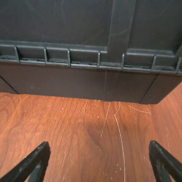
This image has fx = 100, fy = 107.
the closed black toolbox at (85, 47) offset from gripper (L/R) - Left 1.5 cm.
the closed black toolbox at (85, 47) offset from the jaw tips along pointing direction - 4.6 cm.
